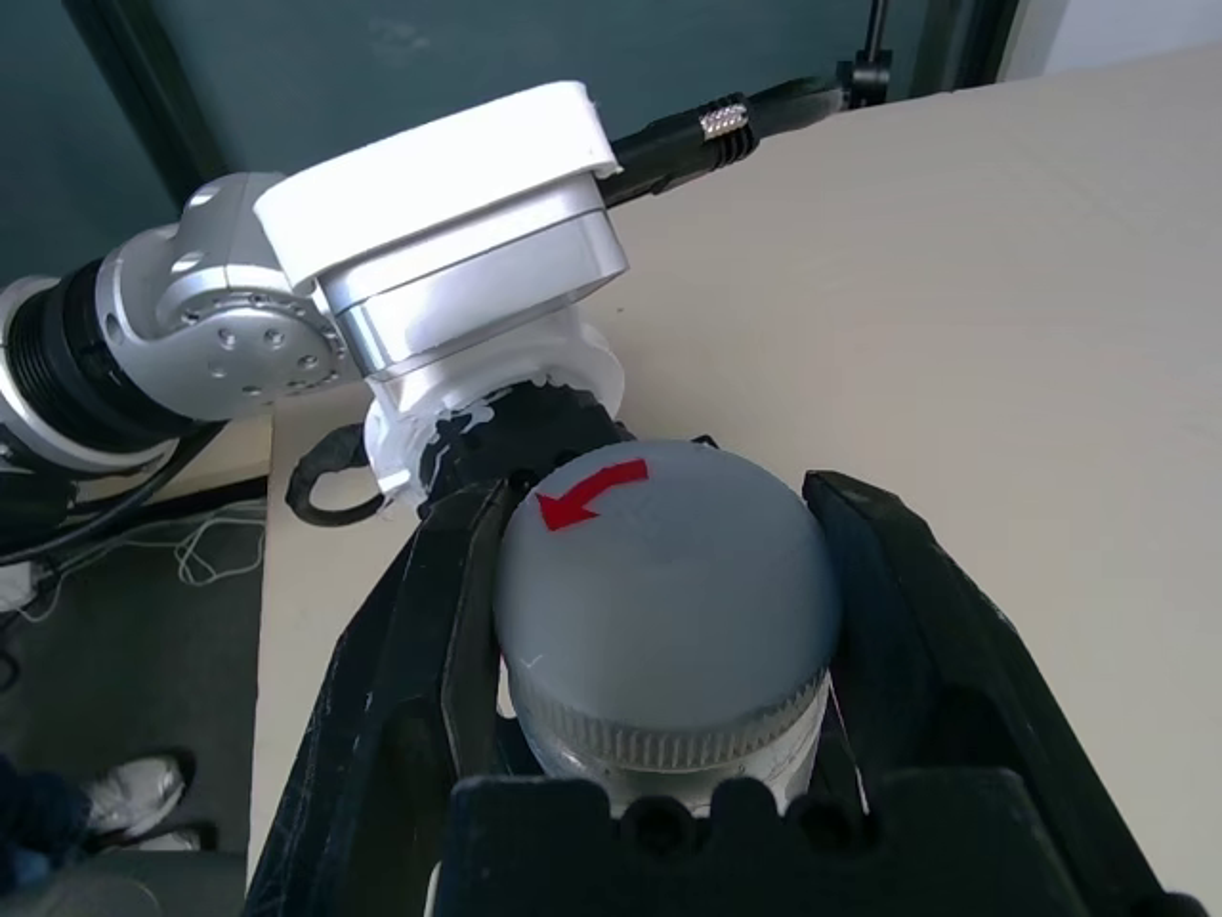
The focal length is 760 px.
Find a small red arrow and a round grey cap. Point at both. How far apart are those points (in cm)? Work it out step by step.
Small red arrow: at (566, 511), depth: about 11.9 cm
Round grey cap: at (669, 602), depth: about 10.1 cm
Gap across the image: about 1.8 cm
Depth gap = 11.9 - 10.1 = 1.8 cm
Total distance = sqrt(gap across the image^2 + depth gap^2) = sqrt(1.8^2 + 1.8^2) = 2.5 cm
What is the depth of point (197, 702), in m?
1.034
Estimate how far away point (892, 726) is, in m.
0.087
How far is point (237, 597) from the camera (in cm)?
114.6
